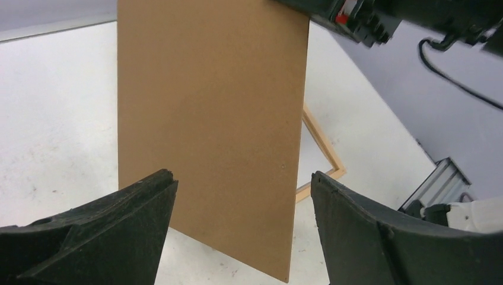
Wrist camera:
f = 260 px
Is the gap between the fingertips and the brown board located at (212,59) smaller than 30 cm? yes
